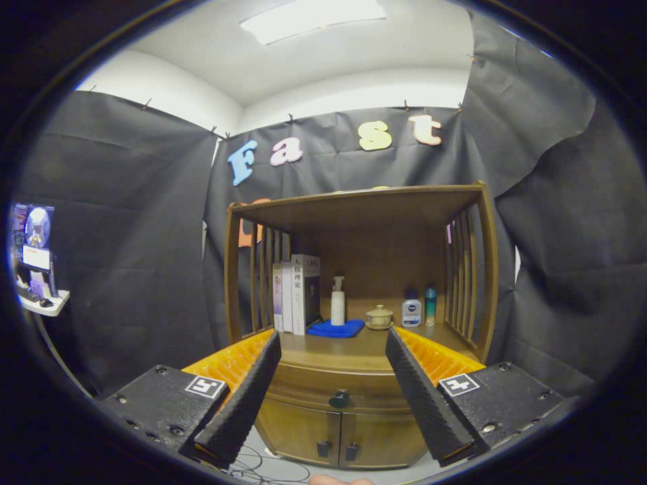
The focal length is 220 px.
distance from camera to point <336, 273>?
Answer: It's about 71.9 centimeters away.
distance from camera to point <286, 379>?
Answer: It's about 36.6 centimeters away.
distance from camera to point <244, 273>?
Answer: It's about 113.6 centimeters away.
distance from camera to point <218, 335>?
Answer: It's about 112.6 centimeters away.
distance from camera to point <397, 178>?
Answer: It's about 108.6 centimeters away.
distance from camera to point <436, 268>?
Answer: It's about 61.6 centimeters away.
